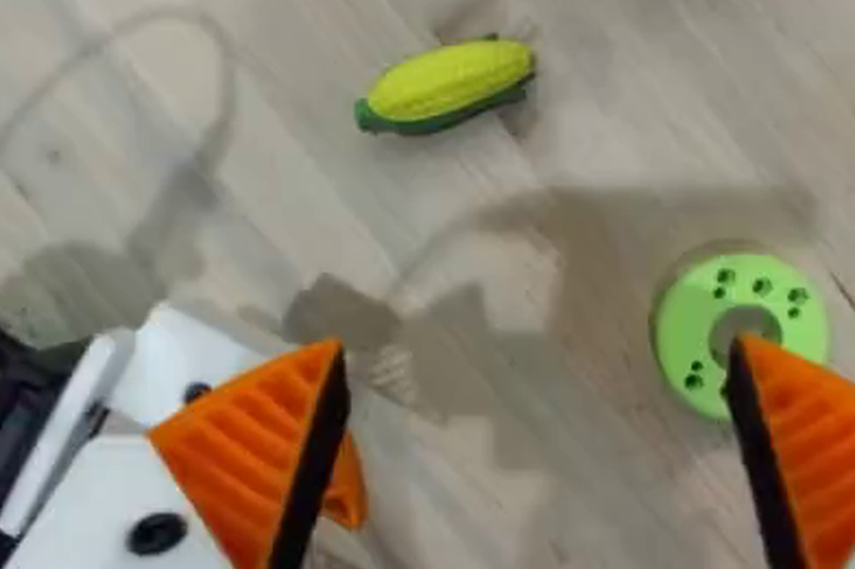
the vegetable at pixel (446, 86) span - 9.5cm
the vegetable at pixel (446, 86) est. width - 3.9cm
